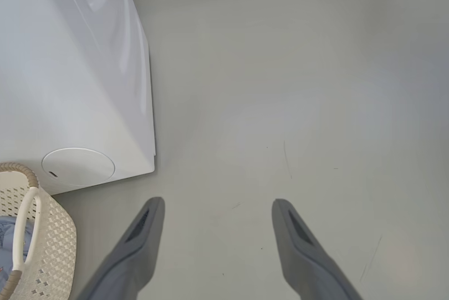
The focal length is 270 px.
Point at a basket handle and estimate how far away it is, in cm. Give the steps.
Pixel: (33, 193)
Endpoints: (19, 270), (34, 187)
Apparent size = √((34 − 19)² + (270 − 187)²) = 84 px
True size ≈ 10.2 cm
Distance from the camera = focal length × true size / apparent size = 270 × 10.2 / 84 = 32.8 cm
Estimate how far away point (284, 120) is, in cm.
51.4
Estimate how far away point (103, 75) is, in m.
0.33
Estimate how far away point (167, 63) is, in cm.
66.1
